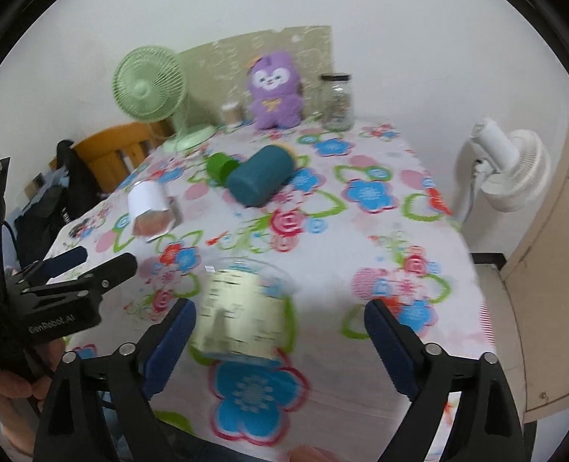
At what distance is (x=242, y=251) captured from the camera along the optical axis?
0.887ft

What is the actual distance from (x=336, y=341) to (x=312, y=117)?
0.60 metres

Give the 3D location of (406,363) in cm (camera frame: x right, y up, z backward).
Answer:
(4.4, -4.7, -6.4)

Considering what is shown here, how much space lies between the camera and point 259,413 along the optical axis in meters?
0.14

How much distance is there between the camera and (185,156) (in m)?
0.52

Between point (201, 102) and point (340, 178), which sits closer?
point (340, 178)

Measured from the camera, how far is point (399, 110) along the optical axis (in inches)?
21.86

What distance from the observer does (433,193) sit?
308mm

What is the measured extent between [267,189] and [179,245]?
144mm

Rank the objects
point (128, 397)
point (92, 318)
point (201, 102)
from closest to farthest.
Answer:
point (128, 397), point (92, 318), point (201, 102)

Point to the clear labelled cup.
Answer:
[240,313]

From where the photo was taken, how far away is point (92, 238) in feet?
1.12

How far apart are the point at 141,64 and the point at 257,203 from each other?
0.47 metres

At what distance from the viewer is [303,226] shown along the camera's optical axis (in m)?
0.29

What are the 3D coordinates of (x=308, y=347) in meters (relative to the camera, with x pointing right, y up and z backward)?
(0.022, -0.101, -0.180)

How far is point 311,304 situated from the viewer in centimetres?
21.0

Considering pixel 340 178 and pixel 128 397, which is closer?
pixel 128 397
